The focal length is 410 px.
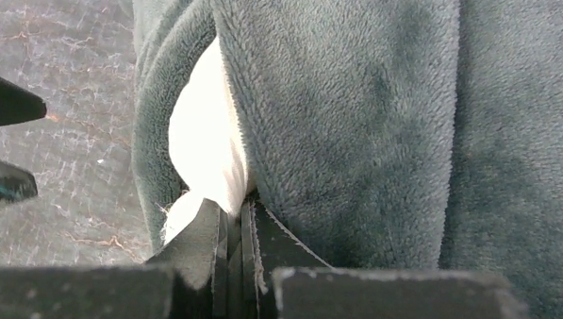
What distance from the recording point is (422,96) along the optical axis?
5.35 inches

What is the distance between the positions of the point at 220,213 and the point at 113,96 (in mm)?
349

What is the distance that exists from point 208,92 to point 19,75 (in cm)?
43.1

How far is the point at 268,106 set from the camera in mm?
125

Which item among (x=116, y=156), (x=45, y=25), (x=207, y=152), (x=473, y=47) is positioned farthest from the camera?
(x=45, y=25)

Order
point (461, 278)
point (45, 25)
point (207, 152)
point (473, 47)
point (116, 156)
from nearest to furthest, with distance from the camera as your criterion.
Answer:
point (461, 278), point (207, 152), point (473, 47), point (116, 156), point (45, 25)

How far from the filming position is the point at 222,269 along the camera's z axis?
0.253ft

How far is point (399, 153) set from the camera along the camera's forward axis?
0.445ft

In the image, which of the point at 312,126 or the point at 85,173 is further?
the point at 85,173

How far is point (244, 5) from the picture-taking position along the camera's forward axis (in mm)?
135

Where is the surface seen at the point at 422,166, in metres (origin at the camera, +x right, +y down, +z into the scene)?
(0.044, 0.002, 0.134)

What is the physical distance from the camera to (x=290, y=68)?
0.131m

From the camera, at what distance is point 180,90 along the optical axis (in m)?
0.148

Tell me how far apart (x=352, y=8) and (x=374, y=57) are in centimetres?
1.8

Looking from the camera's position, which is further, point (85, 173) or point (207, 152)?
point (85, 173)

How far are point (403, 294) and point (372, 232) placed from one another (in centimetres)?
10.3

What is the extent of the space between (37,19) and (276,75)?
0.462 m

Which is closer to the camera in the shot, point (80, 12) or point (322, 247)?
point (322, 247)

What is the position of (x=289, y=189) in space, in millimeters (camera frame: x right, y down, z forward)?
(2, 9, 124)

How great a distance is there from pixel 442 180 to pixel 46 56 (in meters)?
0.463

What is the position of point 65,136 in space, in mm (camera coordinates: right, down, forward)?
(-231, -25, 414)

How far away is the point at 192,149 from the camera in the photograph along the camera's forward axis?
0.418 ft

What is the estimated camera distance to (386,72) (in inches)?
5.39
